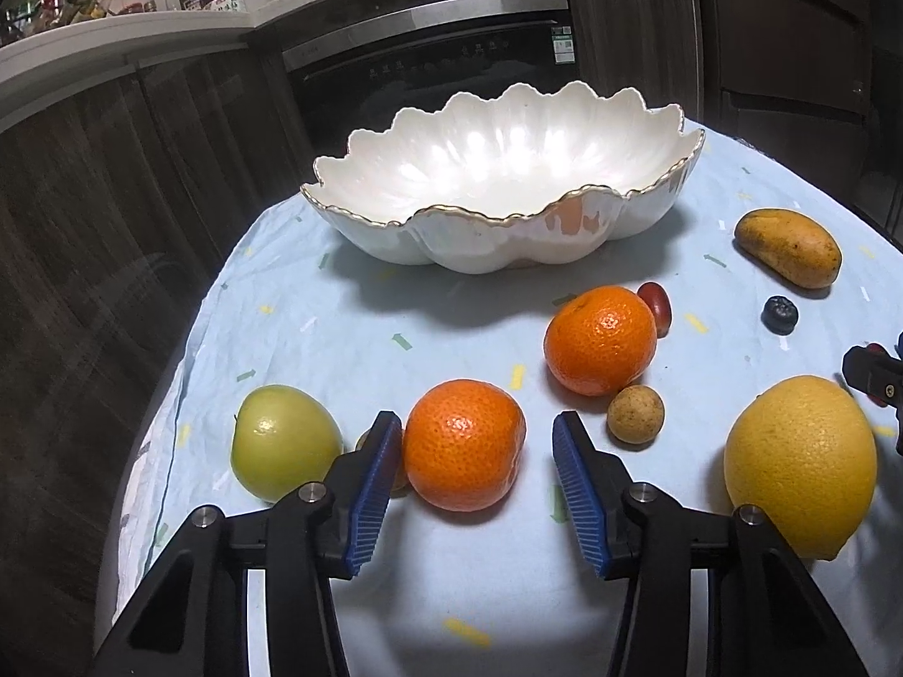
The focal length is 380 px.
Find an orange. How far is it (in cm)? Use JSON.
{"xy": [462, 442], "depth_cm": 10.5}
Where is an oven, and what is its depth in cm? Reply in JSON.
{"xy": [431, 61], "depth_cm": 62.8}
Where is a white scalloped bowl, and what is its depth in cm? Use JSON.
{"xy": [418, 191], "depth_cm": 32.0}
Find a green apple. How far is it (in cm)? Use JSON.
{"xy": [281, 439], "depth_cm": 11.7}
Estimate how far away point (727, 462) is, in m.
0.094
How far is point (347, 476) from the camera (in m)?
0.081
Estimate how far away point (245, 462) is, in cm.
11.3
